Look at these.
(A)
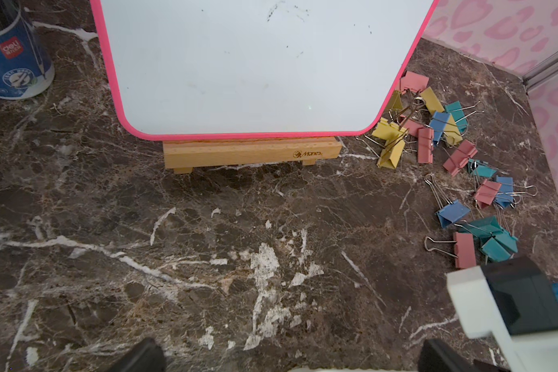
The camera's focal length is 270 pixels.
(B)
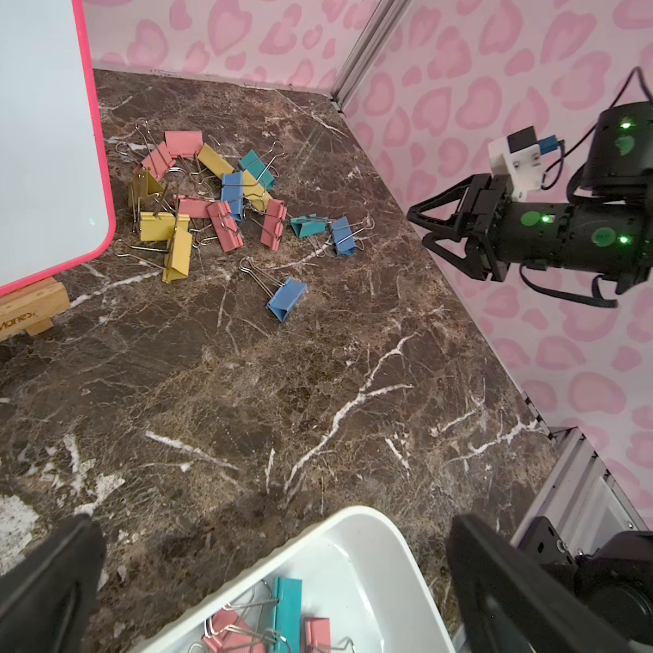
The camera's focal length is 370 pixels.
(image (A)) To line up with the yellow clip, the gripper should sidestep right.
